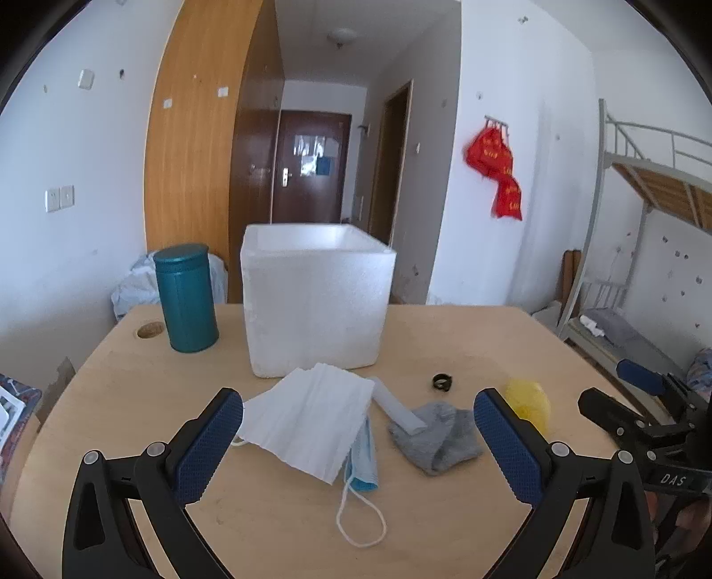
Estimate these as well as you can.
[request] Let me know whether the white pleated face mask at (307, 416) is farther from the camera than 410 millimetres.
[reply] no
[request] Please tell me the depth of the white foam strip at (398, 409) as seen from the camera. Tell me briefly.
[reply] Its depth is about 287 millimetres.
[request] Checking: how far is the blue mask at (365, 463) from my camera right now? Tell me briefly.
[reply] 210 millimetres.
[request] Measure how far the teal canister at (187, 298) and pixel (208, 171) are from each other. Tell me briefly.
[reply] About 1334 millimetres, straight-line.
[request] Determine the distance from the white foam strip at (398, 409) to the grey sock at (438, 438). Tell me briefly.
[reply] Looks like 60 millimetres.
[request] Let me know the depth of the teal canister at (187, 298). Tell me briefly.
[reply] About 316 millimetres.
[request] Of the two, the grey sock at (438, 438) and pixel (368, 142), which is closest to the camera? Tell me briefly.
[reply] That would be the grey sock at (438, 438).
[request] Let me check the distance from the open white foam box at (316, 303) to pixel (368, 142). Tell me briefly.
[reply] About 3459 millimetres.
